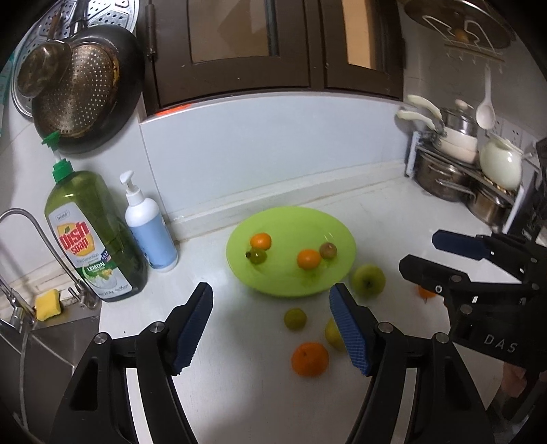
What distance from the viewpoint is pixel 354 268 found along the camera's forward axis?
321 millimetres

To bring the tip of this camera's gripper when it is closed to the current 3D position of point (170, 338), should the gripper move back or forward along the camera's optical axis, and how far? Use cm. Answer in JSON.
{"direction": "back", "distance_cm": 6.3}

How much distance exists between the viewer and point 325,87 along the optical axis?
16.34 inches

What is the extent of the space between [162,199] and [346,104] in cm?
43.8

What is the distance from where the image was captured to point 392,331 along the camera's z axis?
0.068m

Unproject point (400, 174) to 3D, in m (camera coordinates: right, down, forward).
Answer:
(0.428, -0.192, 0.582)

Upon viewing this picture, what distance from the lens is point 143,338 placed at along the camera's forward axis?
0.063 m

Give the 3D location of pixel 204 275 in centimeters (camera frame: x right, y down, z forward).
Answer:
(-11.0, 7.2, 33.3)

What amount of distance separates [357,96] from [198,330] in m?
0.570

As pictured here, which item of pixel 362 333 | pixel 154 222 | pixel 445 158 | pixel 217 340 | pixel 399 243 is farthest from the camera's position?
pixel 445 158

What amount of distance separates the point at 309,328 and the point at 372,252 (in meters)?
0.186

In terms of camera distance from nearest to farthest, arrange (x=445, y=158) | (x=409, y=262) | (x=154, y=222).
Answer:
(x=409, y=262) < (x=154, y=222) < (x=445, y=158)

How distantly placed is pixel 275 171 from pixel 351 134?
0.719 feet

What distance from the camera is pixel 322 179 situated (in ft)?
1.554

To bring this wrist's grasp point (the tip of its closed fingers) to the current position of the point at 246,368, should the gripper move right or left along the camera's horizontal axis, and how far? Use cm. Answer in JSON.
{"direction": "left", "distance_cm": 2.9}

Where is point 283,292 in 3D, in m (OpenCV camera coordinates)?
(0.017, 0.082, 0.278)

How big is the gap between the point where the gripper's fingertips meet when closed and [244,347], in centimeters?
15.3

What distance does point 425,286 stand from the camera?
10.3 centimetres

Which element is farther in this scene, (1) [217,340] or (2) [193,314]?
(1) [217,340]

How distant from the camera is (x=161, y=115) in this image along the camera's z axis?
0.915 ft

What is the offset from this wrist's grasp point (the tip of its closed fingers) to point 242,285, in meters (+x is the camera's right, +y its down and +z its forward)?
(-0.044, 0.048, 0.182)

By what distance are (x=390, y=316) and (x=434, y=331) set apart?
0.080 m

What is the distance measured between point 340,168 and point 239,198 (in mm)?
265

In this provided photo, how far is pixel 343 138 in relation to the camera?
441 millimetres

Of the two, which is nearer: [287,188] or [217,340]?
[217,340]

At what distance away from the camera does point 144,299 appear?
0.292 m

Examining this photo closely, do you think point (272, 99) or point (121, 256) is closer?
point (121, 256)
